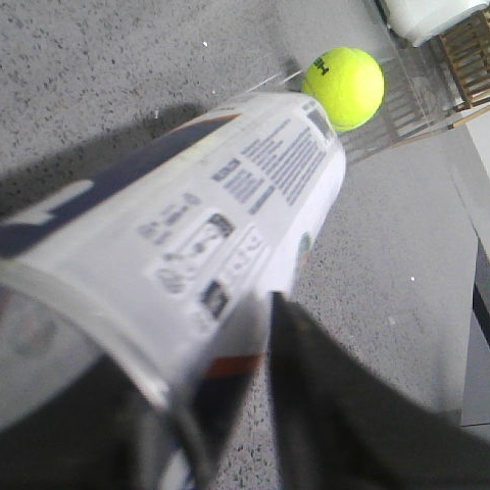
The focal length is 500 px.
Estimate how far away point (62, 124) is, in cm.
19.0
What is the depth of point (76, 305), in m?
0.080
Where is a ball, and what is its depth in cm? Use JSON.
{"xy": [344, 77], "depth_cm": 38.5}
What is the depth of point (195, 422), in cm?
8.6
